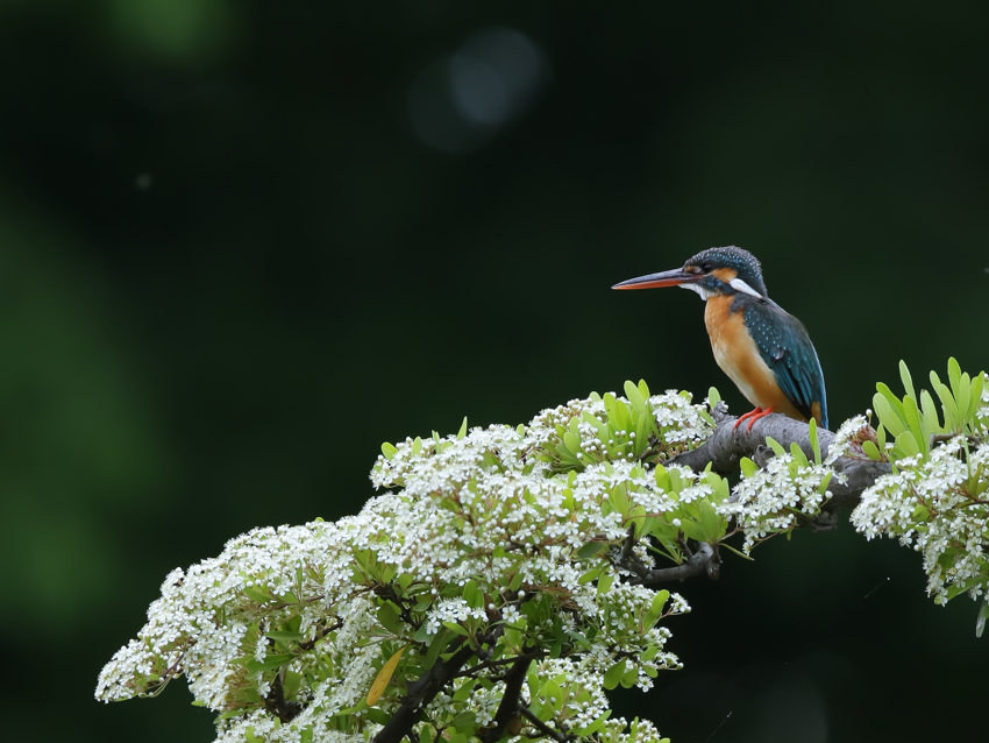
Prompt: Checking: how far is the kingfisher at <751, 334> from my camera right now?
Response: 24.6 inches, roughly.

